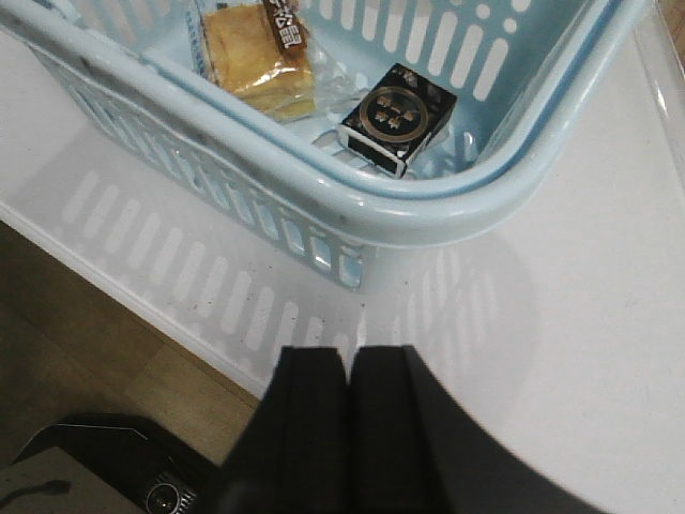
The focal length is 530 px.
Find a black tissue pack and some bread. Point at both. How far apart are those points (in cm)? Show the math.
Black tissue pack: at (397, 118), depth: about 37.1 cm
Bread: at (259, 51), depth: about 35.3 cm
Gap in the image plane: about 10.2 cm
Depth gap = 37.1 - 35.3 = 1.8 cm
Straight-line distance = sqrt(gap in the image plane^2 + depth gap^2) = sqrt(10.2^2 + 1.8^2) = 10.4 cm
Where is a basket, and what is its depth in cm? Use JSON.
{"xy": [427, 209], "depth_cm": 16.3}
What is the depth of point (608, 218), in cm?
37.7
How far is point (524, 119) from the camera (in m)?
0.183
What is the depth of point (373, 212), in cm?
16.2
